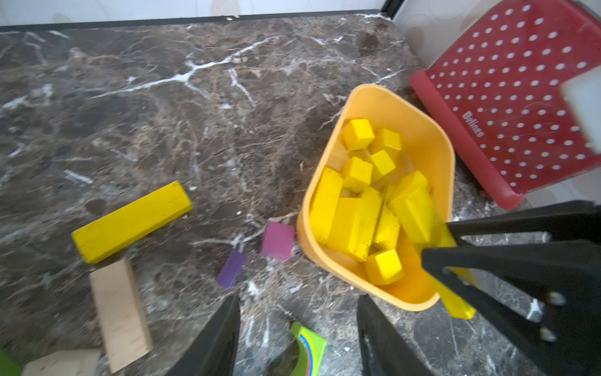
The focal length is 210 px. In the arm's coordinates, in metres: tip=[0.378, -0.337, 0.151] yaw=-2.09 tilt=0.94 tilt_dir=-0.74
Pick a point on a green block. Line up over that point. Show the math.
Green block: pixel (311, 343)
Spot straight below the gripper: (259, 299)
Offset right in the image ≈ 0.046 m
Offset up in the image ≈ -0.034 m
Image right, in the arm's axes = (cos(yaw), sin(yaw)) = (cos(-2.09), sin(-2.09)) = (-0.496, -0.868)
Image up, in the arm's axes = (-sin(yaw), cos(yaw)) = (0.868, -0.496)
Move = offset right × image right + offset up × image up = 0.046 × (-0.496, -0.868) + (-0.034) × (0.868, -0.496) = (-0.052, -0.023) m
New position = tip + move = (0.378, -0.337) + (-0.052, -0.023) = (0.326, -0.360) m
Length of the move = √((-0.052)² + (-0.023)²) = 0.057 m
Lined up already (within 0.02 m)? 0.057 ≥ 0.02, so no
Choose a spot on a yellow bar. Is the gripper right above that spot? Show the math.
Yellow bar: pixel (113, 231)
Spot straight below the gripper: (259, 299)
Offset right in the image ≈ -0.136 m
Offset up in the image ≈ 0.052 m
Image right, in the arm's axes = (cos(yaw), sin(yaw)) = (cos(-2.09), sin(-2.09)) = (-0.496, -0.868)
Image up, in the arm's axes = (-sin(yaw), cos(yaw)) = (0.868, -0.496)
Move = offset right × image right + offset up × image up = -0.136 × (-0.496, -0.868) + 0.052 × (0.868, -0.496) = (0.113, 0.092) m
New position = tip + move = (0.378, -0.337) + (0.113, 0.092) = (0.491, -0.245) m
Length of the move = √(0.113² + 0.092²) = 0.146 m
Lined up (within 0.02 m)? 0.146 ≥ 0.02, so no
